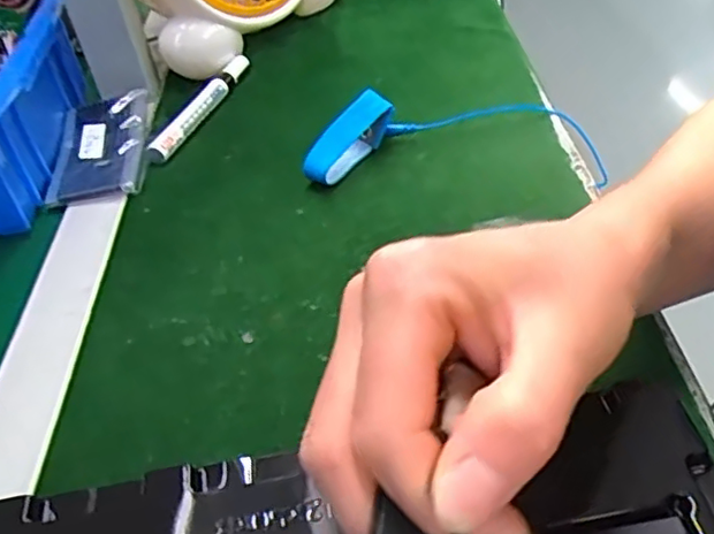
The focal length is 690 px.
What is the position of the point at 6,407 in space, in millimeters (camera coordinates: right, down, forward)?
(-171, 69, 342)

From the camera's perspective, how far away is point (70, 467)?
0.316 meters

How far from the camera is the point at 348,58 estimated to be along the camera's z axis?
59.1cm

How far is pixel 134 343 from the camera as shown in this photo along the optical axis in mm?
366

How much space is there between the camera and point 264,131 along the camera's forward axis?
1.682 ft

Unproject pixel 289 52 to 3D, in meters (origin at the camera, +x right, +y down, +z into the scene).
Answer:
(-0.058, -0.186, 0.601)

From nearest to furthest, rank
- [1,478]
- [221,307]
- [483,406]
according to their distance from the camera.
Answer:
[483,406] < [1,478] < [221,307]

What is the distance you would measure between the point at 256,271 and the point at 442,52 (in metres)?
0.280

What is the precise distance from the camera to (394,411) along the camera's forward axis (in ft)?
0.533

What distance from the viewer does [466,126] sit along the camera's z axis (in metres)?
0.482

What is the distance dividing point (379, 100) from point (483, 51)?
0.504 ft

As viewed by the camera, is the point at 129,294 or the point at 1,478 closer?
the point at 1,478

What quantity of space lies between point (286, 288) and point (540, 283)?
222 millimetres

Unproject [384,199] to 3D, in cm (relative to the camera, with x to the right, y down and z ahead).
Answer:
(1.7, -4.3, 43.8)

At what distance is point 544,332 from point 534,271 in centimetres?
1.8

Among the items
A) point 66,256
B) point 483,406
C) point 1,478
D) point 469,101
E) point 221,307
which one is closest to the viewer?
point 483,406

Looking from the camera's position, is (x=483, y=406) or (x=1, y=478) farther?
(x=1, y=478)

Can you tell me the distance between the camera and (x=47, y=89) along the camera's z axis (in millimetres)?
509

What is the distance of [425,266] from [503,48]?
433 millimetres

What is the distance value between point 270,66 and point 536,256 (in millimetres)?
442

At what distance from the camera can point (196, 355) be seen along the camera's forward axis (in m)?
0.356

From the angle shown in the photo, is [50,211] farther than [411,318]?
Yes

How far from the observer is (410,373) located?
0.166 meters
